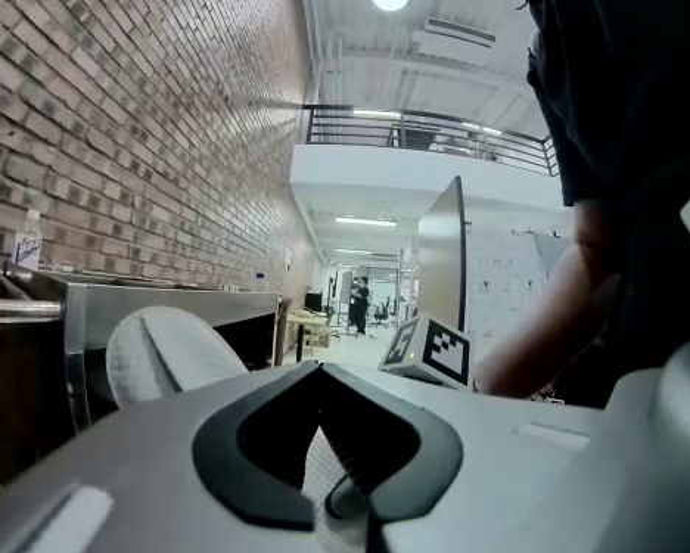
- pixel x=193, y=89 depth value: 28 inches.
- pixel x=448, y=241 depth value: 54 inches.
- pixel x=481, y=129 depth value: 118 inches.
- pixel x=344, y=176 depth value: 108 inches.
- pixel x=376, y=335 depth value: 197 inches.
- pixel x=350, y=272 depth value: 207 inches.
